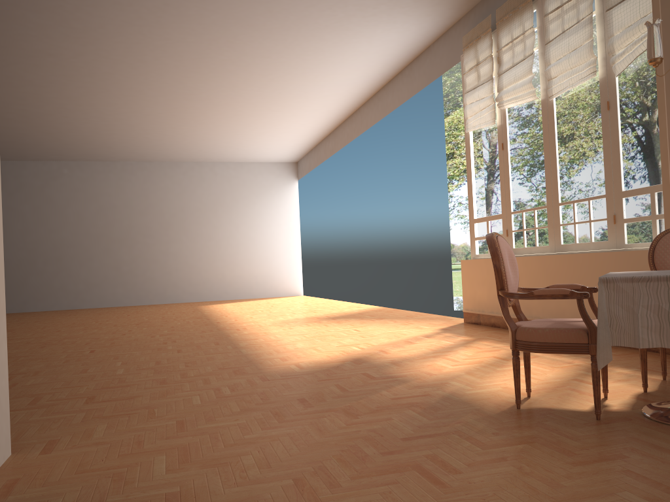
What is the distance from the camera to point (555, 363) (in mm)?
4258

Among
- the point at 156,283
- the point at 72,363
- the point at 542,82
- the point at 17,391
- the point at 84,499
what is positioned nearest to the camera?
the point at 84,499

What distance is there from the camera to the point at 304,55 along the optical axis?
874cm

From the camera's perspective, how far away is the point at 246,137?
13.9 m

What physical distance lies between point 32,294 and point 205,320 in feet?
26.5

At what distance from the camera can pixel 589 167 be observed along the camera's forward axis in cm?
534

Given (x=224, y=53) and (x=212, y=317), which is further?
(x=212, y=317)

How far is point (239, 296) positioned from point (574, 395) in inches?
558

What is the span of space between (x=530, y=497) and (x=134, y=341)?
19.7 ft

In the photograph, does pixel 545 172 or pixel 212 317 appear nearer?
pixel 545 172

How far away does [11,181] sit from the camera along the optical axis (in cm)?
1525

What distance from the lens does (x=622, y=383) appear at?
3.48 m

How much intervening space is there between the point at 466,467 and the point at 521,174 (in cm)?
478

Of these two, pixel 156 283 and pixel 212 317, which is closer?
pixel 212 317

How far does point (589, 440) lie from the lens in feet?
7.97

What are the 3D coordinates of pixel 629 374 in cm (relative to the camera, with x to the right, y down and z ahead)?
(189, 75, 372)

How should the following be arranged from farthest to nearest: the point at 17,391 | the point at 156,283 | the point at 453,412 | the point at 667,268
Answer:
the point at 156,283, the point at 17,391, the point at 667,268, the point at 453,412

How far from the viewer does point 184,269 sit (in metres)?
16.4

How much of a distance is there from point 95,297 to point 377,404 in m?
14.2

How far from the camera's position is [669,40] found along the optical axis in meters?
3.86

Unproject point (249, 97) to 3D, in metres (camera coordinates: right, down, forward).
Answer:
(-1.57, -2.97, 10.69)

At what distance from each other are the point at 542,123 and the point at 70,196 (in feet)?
44.0

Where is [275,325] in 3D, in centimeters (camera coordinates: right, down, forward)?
(-85, 96, 828)
